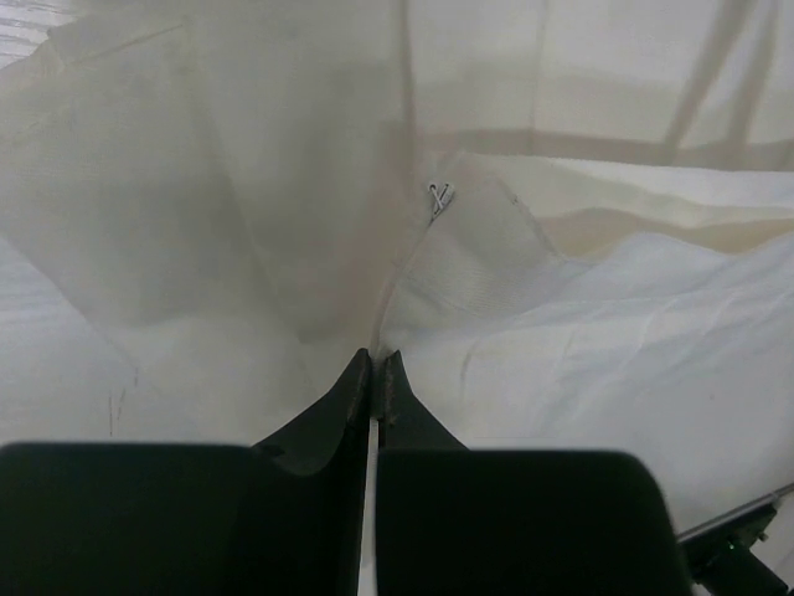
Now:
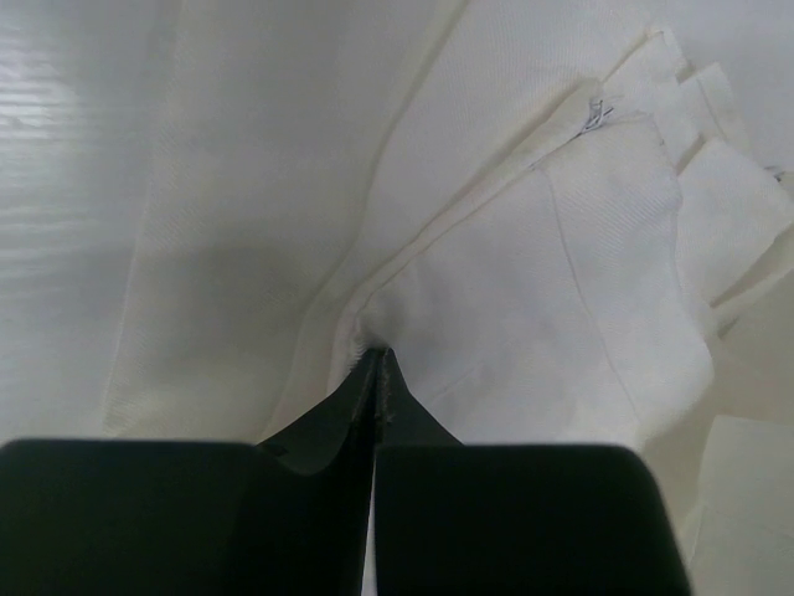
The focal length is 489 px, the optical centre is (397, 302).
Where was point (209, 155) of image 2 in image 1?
[560, 192]
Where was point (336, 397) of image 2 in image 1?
on the gripper
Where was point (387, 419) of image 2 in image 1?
on the gripper
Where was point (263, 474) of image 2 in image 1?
on the gripper
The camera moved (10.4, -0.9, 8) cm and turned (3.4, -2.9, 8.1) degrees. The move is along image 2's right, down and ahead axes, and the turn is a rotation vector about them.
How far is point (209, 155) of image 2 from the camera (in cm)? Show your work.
In image 1: (560, 192)
Lens distortion: small
With the camera's turn undone = (560, 192) rotated by (-3.4, 2.9, -8.1) degrees = (570, 197)
Disparity in x = 570 - 209 = 361 px
Pixels from centre = 570 - 397 = 173 px
Depth = (focal length * move right - pixels from centre * move ahead) / disparity = (489 * 10.4 - 173 * 8) / 361 = (5085.6 - 1384) / 361 = 3701.6 / 361 = 10.3 cm
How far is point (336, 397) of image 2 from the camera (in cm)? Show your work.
In image 1: it moves with the camera, so can't triangulate
Depth: about 10.3 cm
